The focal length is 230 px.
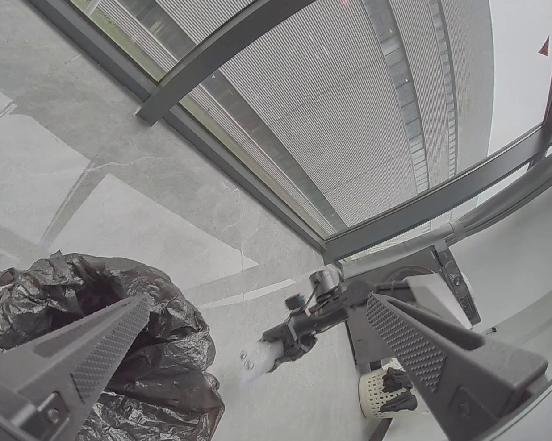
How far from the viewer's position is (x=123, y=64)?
52.9cm

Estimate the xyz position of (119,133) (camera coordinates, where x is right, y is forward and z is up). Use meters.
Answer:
(-0.426, 0.517, 0.226)

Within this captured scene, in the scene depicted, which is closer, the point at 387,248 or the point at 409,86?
the point at 409,86

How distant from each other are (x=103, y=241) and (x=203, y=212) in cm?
35.5

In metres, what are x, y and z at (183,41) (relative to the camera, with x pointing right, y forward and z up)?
(-0.286, 0.557, 0.557)

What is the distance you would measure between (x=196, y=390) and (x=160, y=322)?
8.3 cm

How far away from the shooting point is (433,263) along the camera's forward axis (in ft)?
4.45

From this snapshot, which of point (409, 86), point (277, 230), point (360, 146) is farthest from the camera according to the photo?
point (277, 230)

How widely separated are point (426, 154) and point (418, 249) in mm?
774

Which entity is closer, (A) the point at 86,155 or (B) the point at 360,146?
(A) the point at 86,155

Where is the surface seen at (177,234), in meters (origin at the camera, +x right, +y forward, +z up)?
(-0.266, 0.598, -0.042)

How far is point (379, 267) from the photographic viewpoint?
168.3cm

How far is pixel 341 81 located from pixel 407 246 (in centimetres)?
139.9

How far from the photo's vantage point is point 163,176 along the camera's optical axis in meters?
0.62

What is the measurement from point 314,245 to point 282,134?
0.89 meters

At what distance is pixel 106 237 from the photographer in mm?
413

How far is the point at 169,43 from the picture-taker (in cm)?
54.9

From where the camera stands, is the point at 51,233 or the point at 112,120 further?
the point at 112,120

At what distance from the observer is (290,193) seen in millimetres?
1209

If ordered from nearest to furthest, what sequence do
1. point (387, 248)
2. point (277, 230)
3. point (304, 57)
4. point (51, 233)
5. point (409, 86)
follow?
1. point (51, 233)
2. point (304, 57)
3. point (409, 86)
4. point (277, 230)
5. point (387, 248)

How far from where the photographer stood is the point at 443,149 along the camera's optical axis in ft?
3.64

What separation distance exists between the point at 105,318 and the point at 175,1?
2.622 ft

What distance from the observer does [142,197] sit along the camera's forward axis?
0.53m
